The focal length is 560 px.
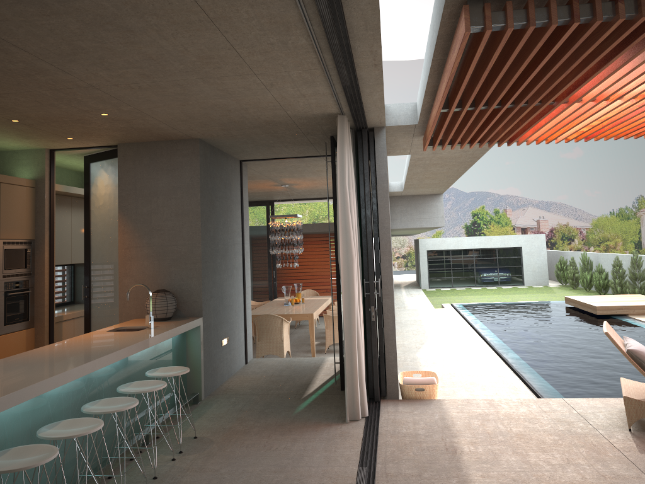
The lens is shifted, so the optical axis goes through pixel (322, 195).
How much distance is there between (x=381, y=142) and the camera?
621cm

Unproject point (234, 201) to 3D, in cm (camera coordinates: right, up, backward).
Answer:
(-124, -9, -783)

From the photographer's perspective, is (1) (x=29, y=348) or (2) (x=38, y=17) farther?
(1) (x=29, y=348)

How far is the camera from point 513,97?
14.4ft

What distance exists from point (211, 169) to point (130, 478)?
3.68 m

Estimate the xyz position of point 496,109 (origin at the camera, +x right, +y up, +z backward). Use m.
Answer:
(1.58, 0.78, -5.06)

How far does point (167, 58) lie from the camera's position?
374 centimetres

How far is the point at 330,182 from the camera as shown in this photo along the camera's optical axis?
11644 mm

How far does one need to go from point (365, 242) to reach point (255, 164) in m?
3.19

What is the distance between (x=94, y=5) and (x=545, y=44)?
103 inches

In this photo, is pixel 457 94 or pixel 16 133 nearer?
pixel 457 94

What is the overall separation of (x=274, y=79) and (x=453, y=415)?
357 cm

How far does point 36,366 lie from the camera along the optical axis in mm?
3860

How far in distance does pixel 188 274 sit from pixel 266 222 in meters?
9.15

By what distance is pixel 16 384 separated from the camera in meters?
3.35

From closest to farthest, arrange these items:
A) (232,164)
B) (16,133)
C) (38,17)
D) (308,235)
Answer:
(38,17) < (16,133) < (232,164) < (308,235)

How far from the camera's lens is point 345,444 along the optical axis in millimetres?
4628

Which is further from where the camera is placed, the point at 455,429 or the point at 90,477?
the point at 455,429

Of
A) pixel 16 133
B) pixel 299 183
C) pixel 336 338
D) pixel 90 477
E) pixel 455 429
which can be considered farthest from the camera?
pixel 299 183

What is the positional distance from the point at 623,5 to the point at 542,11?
40 centimetres

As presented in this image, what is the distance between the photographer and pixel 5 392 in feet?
10.3

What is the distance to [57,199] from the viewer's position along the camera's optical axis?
7.49 meters

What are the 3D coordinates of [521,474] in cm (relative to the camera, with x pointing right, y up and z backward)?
(141, -198, -395)
